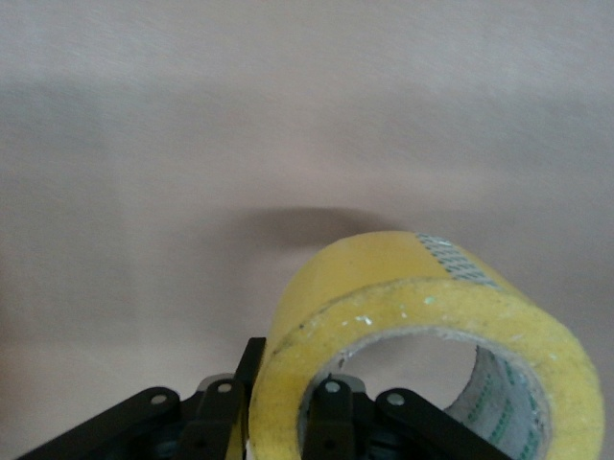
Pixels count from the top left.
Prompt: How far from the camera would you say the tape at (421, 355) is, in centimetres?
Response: 22.2

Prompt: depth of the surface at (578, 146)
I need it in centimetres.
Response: 18.0

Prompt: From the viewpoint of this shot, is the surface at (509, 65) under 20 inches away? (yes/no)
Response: Yes.

